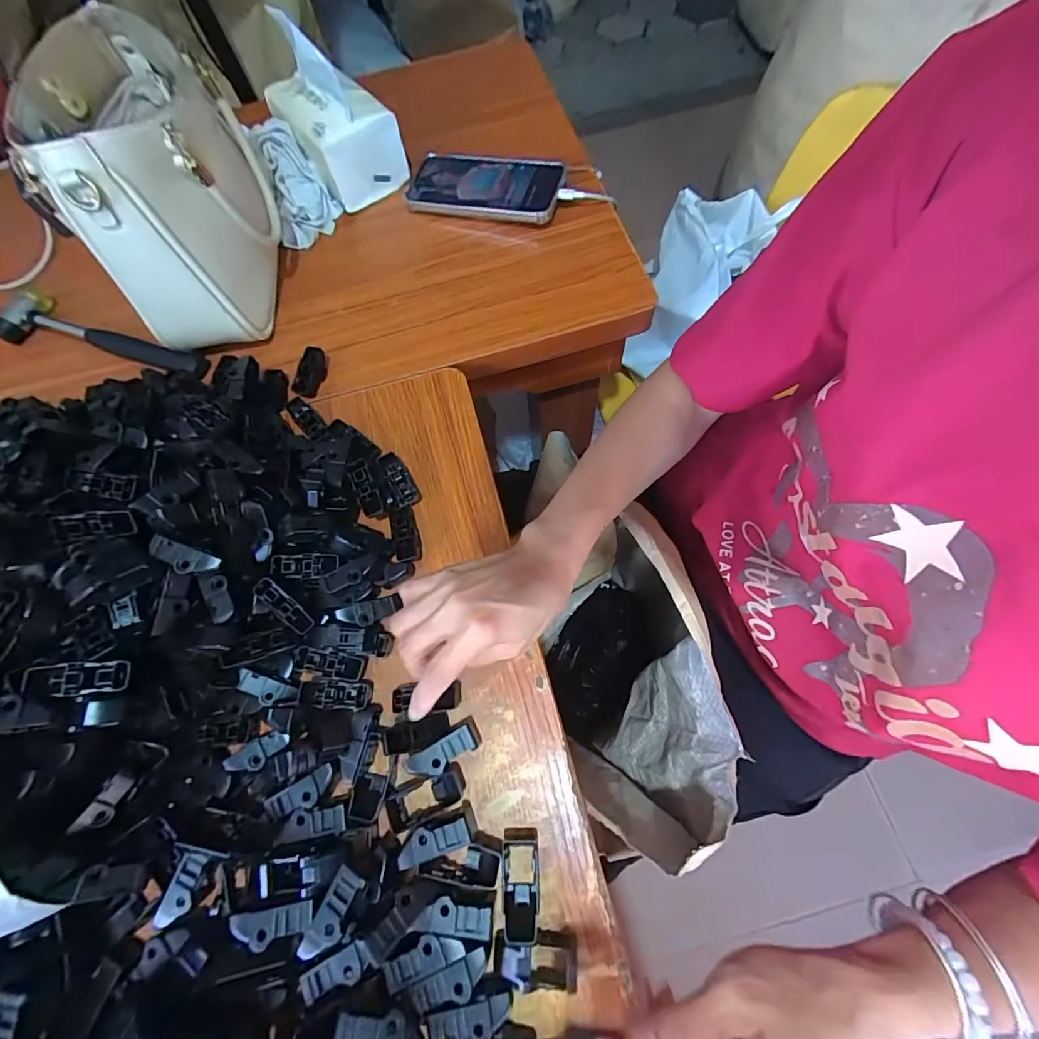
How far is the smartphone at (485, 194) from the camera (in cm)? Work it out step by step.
Edge pixels: (411, 178), (559, 196)
Physical size parallel to the image plane ≈ 16.3 cm
Size in the image = √((559 − 411)² + (196 − 178)²) = 149 px
Focal length ≈ 460 px
Depth = focal length × physical size ÷ size in the image = 460 × 16.3 ÷ 149 = 50.3 cm
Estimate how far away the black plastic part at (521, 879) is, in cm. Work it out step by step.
Edge pixels: (521, 828), (520, 944)
Physical size parallel to the image plane ≈ 7.2 cm
Size in the image = √((521 − 520)² + (944 − 828)²) = 116 px
Depth = focal length × physical size ÷ size in the image = 460 × 7.2 ÷ 116 = 28.6 cm
